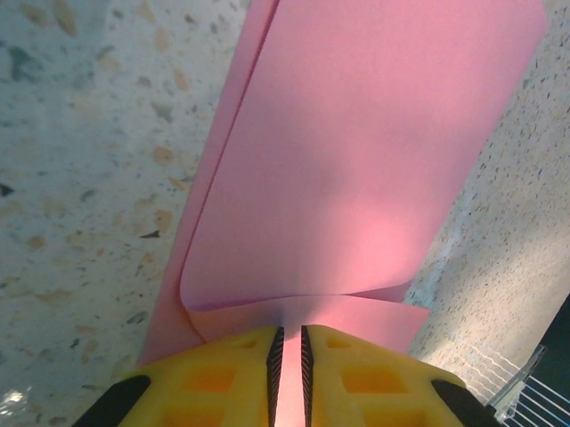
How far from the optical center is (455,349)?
0.714ft

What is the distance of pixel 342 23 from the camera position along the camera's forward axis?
0.064 m

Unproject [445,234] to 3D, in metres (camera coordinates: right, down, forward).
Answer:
(0.062, 0.008, 0.134)

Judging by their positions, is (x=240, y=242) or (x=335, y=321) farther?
(x=335, y=321)

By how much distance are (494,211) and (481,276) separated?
0.155ft

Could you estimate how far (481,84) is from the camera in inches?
4.10

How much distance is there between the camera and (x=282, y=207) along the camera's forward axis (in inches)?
2.95

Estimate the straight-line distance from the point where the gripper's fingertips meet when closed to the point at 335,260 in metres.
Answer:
0.025

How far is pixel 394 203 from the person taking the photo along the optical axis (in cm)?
10.2

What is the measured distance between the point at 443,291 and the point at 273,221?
0.119 meters

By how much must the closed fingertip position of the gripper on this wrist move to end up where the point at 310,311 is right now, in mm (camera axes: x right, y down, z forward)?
(6, -6, 5)

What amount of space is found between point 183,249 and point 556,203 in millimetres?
251

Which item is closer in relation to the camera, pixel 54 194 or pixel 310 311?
pixel 54 194

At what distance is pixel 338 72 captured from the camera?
0.226 feet

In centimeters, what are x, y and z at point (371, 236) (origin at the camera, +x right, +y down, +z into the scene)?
(2.5, 0.7, 10.1)

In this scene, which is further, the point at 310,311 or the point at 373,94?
the point at 310,311

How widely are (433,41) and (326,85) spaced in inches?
1.36

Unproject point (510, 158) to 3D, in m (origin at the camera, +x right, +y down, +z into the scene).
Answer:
(0.094, -0.023, 0.143)

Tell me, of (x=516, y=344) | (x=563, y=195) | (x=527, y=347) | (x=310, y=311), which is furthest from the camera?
(x=527, y=347)

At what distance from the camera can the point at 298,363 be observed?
0.108 metres

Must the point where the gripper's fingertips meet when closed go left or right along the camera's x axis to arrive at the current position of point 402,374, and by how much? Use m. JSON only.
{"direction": "right", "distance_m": 0.021}

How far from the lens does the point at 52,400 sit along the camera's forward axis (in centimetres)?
6.0

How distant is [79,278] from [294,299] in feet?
0.171

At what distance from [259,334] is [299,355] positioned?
0.102 ft

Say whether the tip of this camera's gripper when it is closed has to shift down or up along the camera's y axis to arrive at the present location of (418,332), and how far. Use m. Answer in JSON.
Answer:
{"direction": "down", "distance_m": 0.022}

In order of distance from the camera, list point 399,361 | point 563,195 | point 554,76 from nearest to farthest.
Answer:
point 399,361 → point 554,76 → point 563,195

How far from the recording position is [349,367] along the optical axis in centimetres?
6.8
